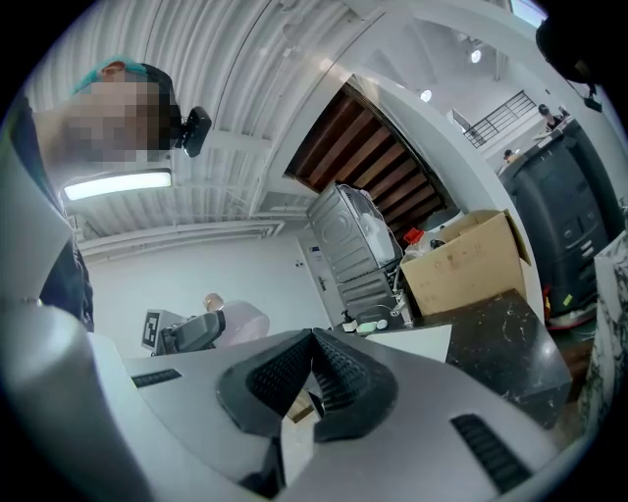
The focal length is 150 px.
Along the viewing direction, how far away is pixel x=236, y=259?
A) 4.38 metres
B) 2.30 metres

B

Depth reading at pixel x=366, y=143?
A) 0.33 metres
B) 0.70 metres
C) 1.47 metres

C

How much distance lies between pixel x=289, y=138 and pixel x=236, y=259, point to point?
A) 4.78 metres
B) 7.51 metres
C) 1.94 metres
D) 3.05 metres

C

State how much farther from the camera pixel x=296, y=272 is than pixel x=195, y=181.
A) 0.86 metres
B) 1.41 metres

B

